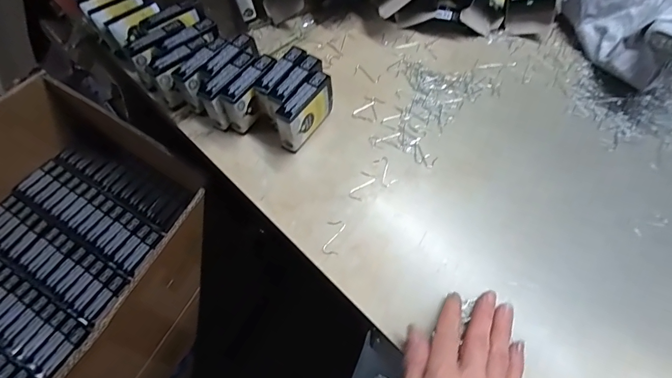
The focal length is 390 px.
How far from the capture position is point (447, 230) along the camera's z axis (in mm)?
377

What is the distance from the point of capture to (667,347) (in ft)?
1.050

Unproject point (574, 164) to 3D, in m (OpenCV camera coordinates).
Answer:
(0.256, -0.026, 0.419)

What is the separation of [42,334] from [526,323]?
568 millimetres

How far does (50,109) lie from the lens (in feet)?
1.976

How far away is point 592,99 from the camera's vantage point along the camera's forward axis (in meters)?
0.454

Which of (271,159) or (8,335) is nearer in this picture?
(271,159)

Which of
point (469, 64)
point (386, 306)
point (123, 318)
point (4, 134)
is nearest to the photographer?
point (386, 306)

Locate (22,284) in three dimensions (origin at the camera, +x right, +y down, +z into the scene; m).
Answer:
(-0.431, 0.131, 0.537)

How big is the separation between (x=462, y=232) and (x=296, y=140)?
0.190 m

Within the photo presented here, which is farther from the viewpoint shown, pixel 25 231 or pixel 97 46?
pixel 25 231

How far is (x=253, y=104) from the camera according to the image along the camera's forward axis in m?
0.418

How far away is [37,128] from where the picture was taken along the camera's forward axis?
60.0 centimetres

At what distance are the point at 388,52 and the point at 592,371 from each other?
0.397 metres

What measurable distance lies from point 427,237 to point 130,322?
0.329m

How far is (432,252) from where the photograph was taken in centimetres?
36.6

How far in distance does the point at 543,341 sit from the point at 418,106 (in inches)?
10.57

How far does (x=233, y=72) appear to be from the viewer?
41.0cm

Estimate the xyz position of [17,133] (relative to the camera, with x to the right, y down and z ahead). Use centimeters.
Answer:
(-47.0, -8.1, 57.6)

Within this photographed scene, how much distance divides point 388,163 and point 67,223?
0.483m

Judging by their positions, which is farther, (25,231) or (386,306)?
(25,231)

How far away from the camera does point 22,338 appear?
498 mm

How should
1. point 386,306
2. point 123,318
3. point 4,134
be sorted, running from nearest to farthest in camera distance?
point 386,306 < point 123,318 < point 4,134
